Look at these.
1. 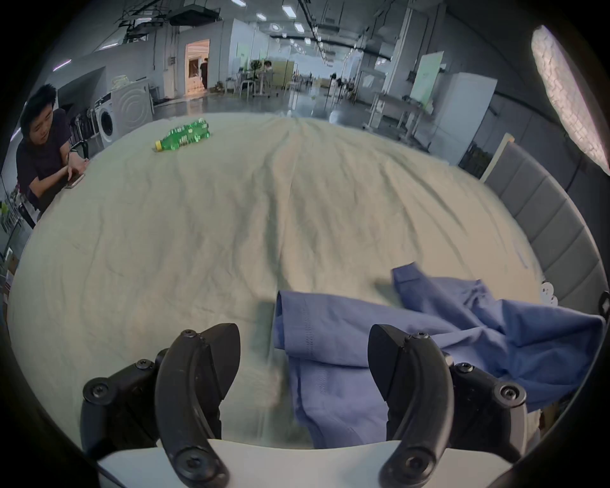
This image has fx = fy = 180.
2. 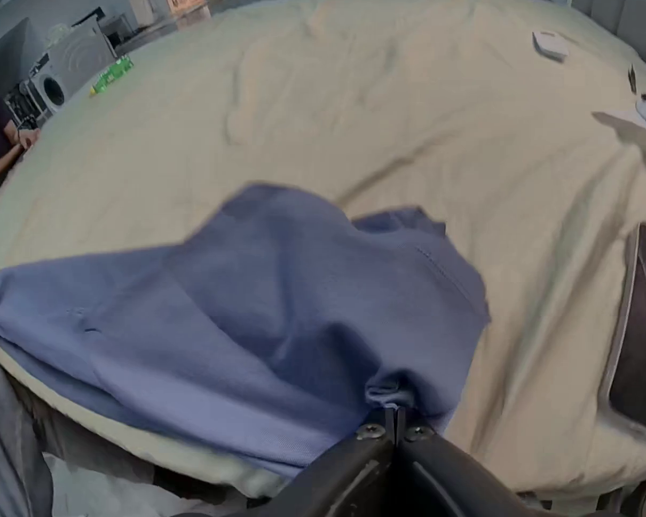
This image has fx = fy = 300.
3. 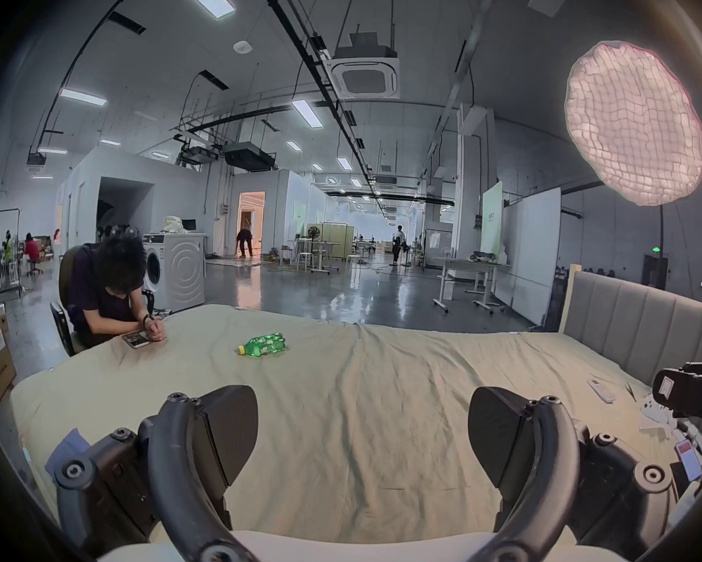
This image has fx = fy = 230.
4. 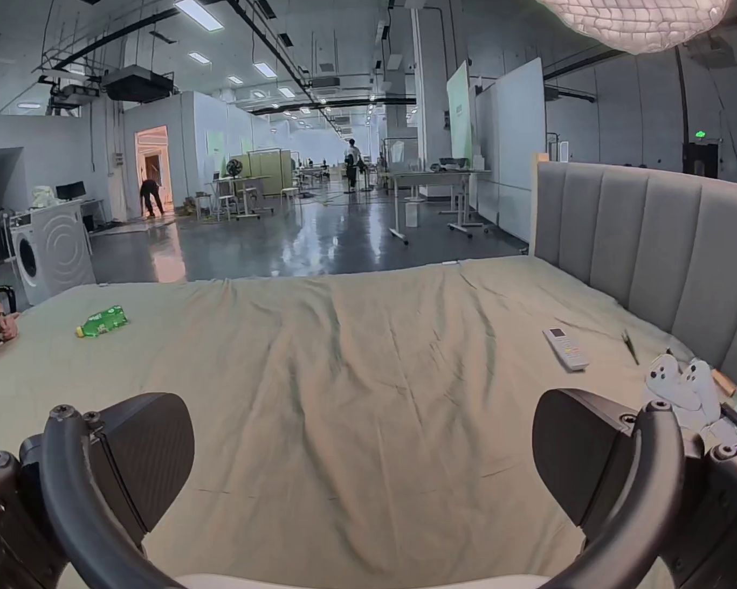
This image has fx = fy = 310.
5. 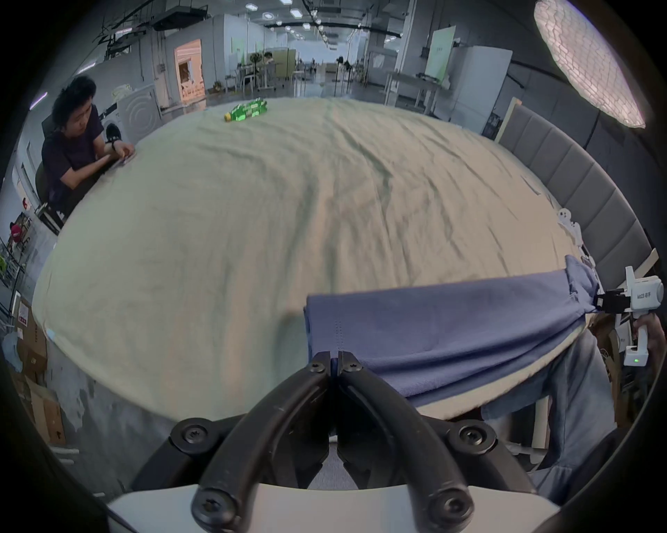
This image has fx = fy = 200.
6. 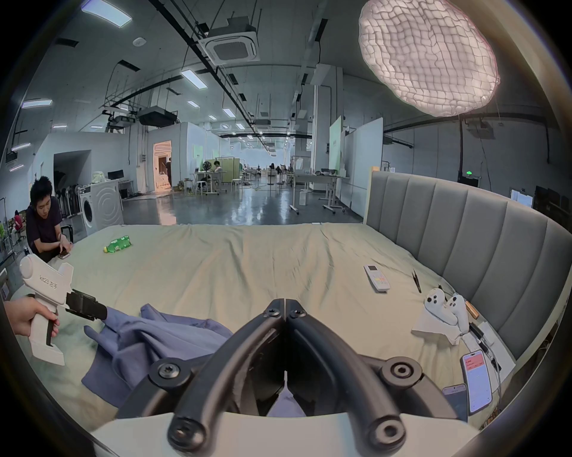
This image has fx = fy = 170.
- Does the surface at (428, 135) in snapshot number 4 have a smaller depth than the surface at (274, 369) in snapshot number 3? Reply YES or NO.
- NO
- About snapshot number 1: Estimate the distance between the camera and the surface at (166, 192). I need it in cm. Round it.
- around 23cm
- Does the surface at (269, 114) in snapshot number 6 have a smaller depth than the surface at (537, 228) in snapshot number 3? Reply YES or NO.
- NO
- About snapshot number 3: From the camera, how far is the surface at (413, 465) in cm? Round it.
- around 32cm
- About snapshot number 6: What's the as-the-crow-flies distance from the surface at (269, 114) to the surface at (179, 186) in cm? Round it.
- around 513cm
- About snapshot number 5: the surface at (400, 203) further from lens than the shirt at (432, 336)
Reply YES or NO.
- YES
